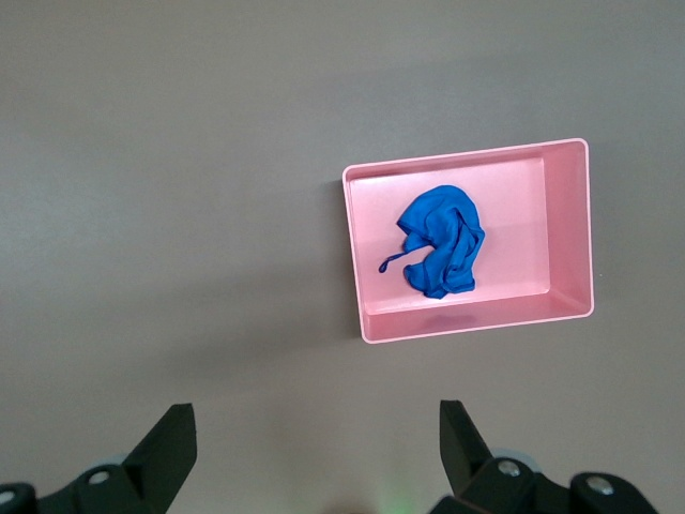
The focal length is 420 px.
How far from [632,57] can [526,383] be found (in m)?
0.53

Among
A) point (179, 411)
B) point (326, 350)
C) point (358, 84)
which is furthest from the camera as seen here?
point (326, 350)

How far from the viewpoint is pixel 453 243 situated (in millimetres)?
612

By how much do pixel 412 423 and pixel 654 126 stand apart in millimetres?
605

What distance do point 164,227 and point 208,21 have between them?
12.31 inches

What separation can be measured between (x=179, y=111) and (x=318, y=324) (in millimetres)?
392

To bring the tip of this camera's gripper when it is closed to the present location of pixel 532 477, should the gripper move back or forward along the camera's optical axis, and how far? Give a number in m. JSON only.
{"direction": "back", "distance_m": 0.061}

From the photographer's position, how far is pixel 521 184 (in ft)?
2.10

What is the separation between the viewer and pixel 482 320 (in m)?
0.60

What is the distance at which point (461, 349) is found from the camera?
0.68 metres

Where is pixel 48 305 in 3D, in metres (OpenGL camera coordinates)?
(-0.480, -0.076, -0.665)

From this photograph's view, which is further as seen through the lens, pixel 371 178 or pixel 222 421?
pixel 222 421

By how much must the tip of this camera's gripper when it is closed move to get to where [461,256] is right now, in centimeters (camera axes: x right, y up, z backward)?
(18.2, 6.3, -44.5)

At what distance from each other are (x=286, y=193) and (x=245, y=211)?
70mm

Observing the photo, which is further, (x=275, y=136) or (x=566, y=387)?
(x=566, y=387)

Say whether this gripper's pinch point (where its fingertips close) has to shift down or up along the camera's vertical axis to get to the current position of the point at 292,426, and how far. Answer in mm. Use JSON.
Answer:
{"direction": "down", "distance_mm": 225}

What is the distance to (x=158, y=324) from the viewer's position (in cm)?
67.1

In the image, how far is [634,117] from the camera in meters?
0.63

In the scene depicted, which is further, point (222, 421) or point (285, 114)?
point (222, 421)

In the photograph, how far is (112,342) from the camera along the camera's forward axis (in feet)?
2.21

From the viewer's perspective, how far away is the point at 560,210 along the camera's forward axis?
615mm

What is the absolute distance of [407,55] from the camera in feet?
2.00

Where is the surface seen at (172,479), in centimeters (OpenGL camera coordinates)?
(-5.5, -7.0, -13.1)

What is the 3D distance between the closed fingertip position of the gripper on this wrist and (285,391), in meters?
0.56

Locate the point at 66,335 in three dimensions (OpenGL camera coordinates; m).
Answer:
(-0.456, -0.126, -0.673)

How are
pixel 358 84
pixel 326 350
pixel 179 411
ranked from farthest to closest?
1. pixel 326 350
2. pixel 358 84
3. pixel 179 411

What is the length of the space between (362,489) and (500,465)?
70.5 centimetres
